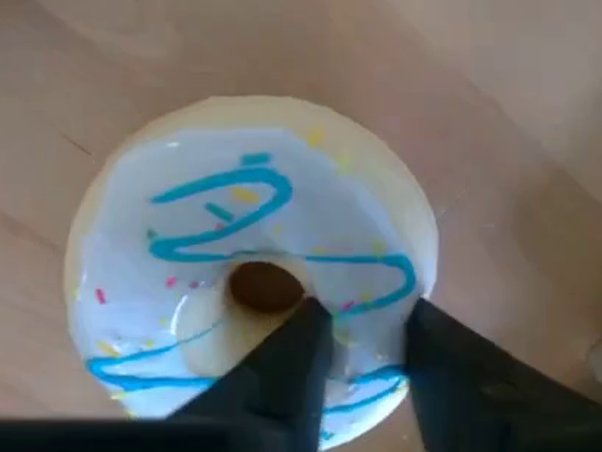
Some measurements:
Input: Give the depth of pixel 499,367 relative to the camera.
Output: 6.9 cm
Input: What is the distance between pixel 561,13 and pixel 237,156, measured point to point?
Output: 8.2 cm
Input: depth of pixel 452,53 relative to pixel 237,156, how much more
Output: 2.5 cm
